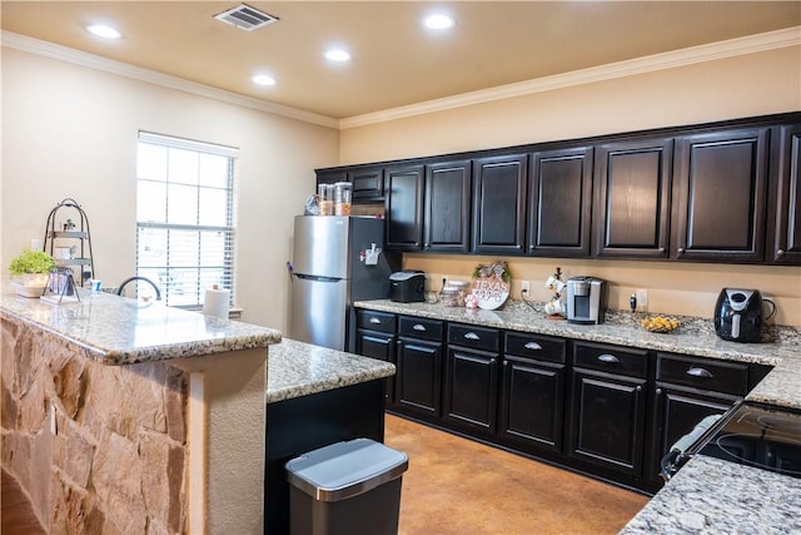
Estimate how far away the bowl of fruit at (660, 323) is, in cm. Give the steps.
Edge pixels: (640, 323), (680, 324)
Actual size ≈ 25.2 cm
Size in pixels = √((680 − 640)² + (324 − 323)²) = 40 px
Focal length ≈ 530 px
Distance from the camera = focal length × actual size / size in pixels = 530 × 25.2 / 40 = 333.9 cm
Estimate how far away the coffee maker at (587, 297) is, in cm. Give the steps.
Edge pixels: (585, 276), (585, 324)
Actual size ≈ 32.7 cm
Size in pixels = 324 − 276 = 48 px
Distance from the camera = focal length × actual size / size in pixels = 530 × 32.7 / 48 = 361.1 cm
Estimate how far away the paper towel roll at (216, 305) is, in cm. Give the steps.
Edge pixels: (216, 287), (216, 317)
Actual size ≈ 12.6 cm
Size in pixels = 317 − 287 = 30 px
Distance from the camera = focal length × actual size / size in pixels = 530 × 12.6 / 30 = 222.6 cm
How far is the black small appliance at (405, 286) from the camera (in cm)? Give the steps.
Edge pixels: (389, 286), (426, 286)
Actual size ≈ 32.6 cm
Size in pixels = 426 − 389 = 37 px
Distance from the camera = focal length × actual size / size in pixels = 530 × 32.6 / 37 = 467.0 cm
